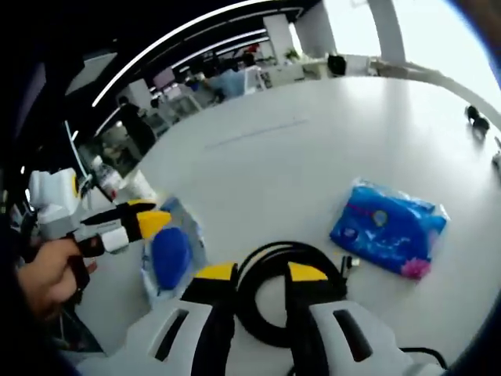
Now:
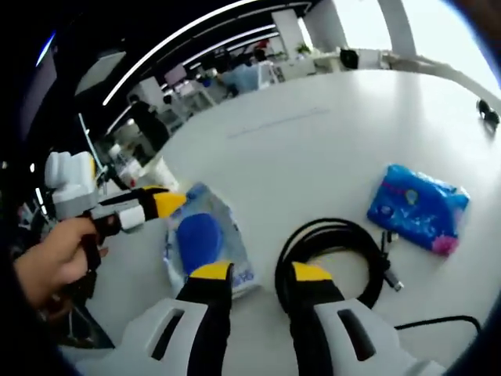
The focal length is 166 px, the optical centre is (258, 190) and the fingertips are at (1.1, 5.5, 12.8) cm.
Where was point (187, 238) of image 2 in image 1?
[160, 252]
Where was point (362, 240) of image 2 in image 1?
[319, 264]
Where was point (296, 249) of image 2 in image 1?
[252, 270]
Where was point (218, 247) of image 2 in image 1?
[186, 263]
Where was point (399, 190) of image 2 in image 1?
[367, 211]
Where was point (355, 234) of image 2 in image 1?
[312, 257]
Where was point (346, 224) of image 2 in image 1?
[305, 247]
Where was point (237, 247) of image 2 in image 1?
[202, 263]
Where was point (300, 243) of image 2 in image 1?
[257, 264]
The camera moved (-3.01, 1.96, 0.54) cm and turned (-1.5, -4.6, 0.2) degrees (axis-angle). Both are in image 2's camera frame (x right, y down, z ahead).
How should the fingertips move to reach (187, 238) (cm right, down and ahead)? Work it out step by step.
In image 1: (160, 252)
Lens distortion: too large to triangulate
Estimated depth ≈ 22.0 cm
Right of the camera ≈ -10.4 cm
Down from the camera ≈ 7.0 cm
Offset = (right, down, depth) - fingertips = (-10.4, 7.0, 22.0) - (1.1, 5.5, 12.8) = (-11.5, 1.5, 9.2) cm
Between the fingers? no
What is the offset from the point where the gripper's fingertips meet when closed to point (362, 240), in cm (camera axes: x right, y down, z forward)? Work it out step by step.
In image 1: (319, 264)
Lens distortion: too large to triangulate
Estimated depth ≈ 13.6 cm
Right of the camera ≈ 10.3 cm
Down from the camera ≈ 4.9 cm
Offset = (right, down, depth) - fingertips = (10.3, 4.9, 13.6) - (1.1, 5.5, 12.8) = (9.2, -0.6, 0.8) cm
Between the fingers? no
